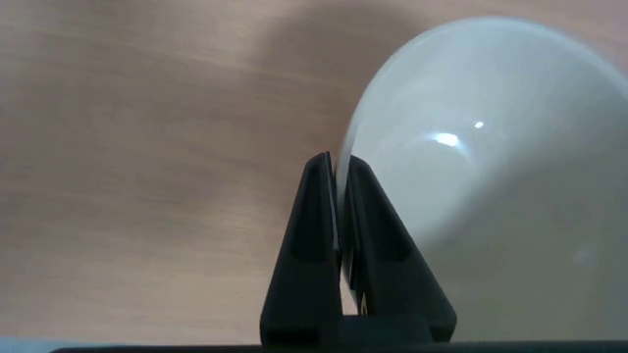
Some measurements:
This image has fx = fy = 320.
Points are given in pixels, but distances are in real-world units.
The distance of the point at column 115, row 152 from the point at column 190, row 177 is about four centimetres.
The point at column 74, row 116 has a depth from the camera of seventeen centimetres.
From where the picture was taken, the point at column 77, row 301 is about seventeen centimetres away.
The distance from the camera to the point at column 190, row 177 comes out to eighteen centimetres.
The image puts the point at column 117, row 165 at a depth of seventeen centimetres.
A string stretched from the point at column 337, row 109 to the point at column 233, row 237 would measure ten centimetres.
